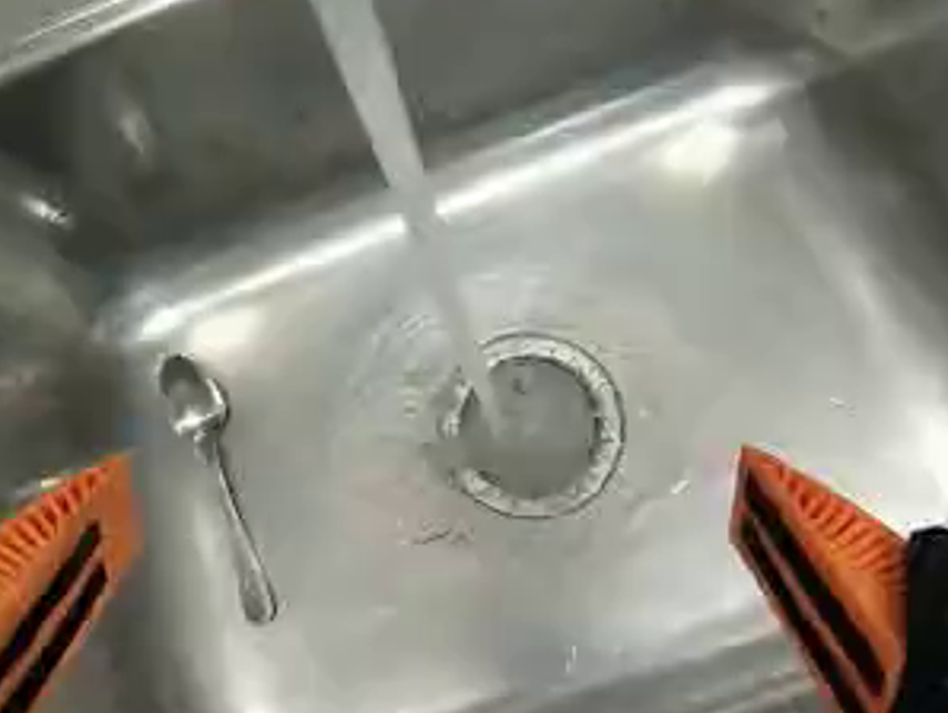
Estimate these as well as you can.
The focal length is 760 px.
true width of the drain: 10.7 centimeters
